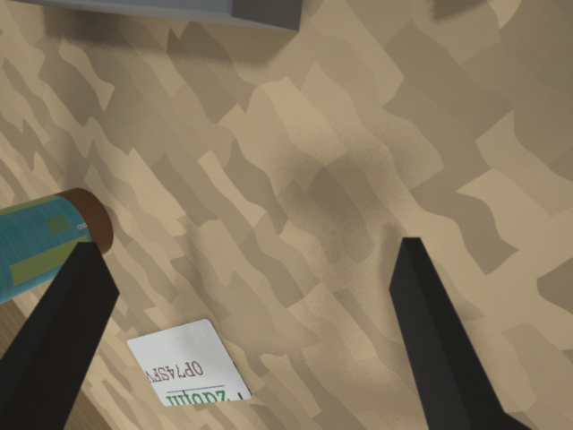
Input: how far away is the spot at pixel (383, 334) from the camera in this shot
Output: 158mm.
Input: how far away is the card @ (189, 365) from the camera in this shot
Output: 227mm.
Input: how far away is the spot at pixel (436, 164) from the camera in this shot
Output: 126mm.
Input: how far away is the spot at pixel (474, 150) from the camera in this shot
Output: 119mm.
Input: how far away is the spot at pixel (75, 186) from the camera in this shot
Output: 221mm.
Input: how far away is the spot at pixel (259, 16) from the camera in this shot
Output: 107mm.
